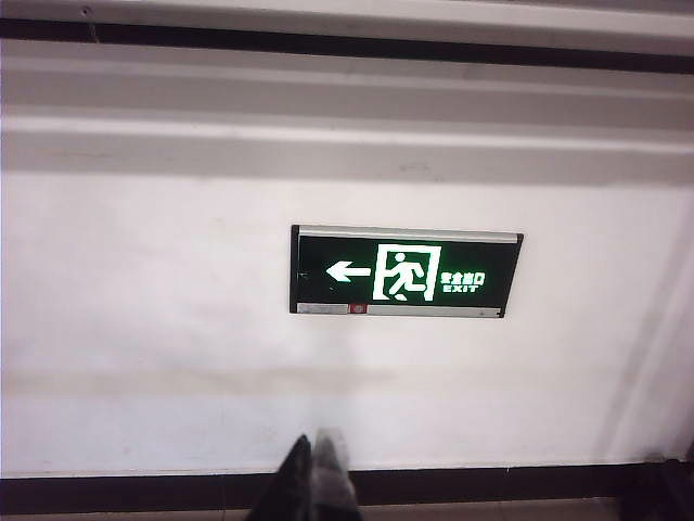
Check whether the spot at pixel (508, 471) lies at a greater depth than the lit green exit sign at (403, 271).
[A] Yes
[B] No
A

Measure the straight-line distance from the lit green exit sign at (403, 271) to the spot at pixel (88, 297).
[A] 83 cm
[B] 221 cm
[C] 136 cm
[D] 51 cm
D

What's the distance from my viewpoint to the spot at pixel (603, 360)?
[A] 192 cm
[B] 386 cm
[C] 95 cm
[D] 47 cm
C

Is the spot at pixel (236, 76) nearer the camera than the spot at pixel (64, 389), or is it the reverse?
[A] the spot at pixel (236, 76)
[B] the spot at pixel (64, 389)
A

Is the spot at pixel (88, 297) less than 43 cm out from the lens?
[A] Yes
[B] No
B

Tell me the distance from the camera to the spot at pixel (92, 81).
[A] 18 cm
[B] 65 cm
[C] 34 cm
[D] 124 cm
B

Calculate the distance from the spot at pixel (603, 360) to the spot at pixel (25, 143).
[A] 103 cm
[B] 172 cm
A

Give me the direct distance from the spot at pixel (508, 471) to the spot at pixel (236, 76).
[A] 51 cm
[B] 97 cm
B

